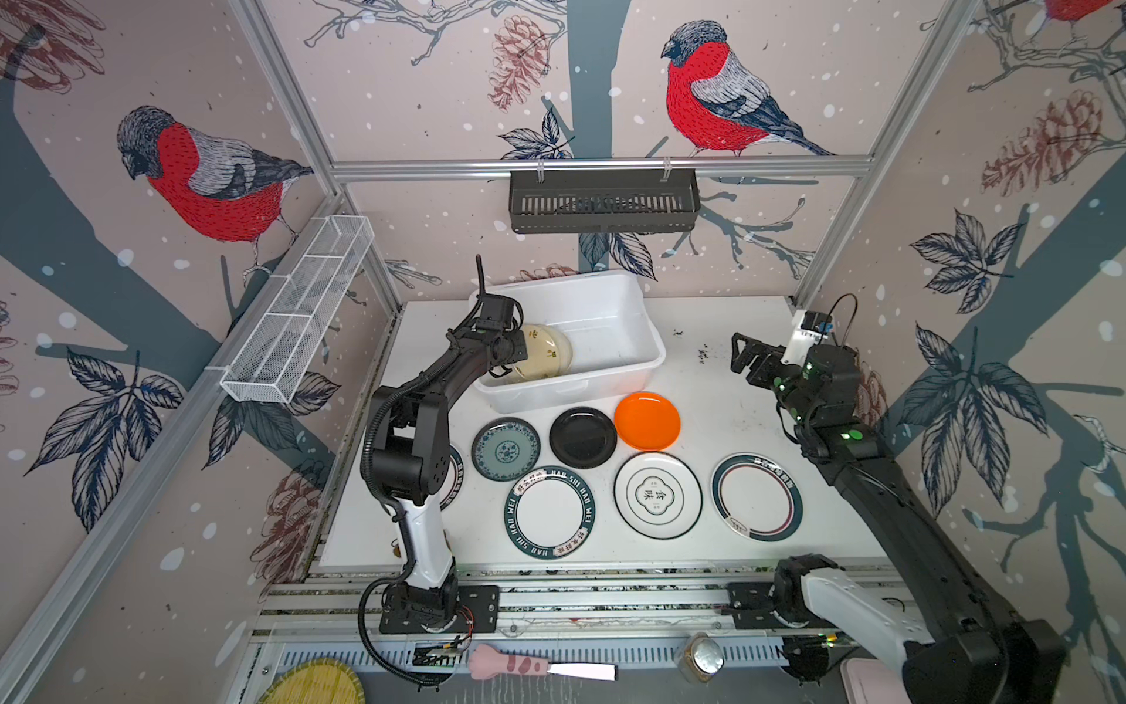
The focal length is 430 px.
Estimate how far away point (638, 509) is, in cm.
85.7
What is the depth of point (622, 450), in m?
0.944
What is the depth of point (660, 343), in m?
0.962
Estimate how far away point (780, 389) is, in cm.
66.1
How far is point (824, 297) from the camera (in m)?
1.197
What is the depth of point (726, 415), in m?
1.000
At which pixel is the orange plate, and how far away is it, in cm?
(645, 420), 97.8 cm
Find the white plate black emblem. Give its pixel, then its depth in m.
(657, 495), 0.875 m
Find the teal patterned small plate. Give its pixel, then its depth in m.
(518, 459), 0.928 m
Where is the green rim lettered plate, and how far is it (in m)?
(550, 505), 0.860 m
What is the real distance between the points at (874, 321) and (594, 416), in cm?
65.8
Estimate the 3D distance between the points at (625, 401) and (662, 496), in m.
0.231
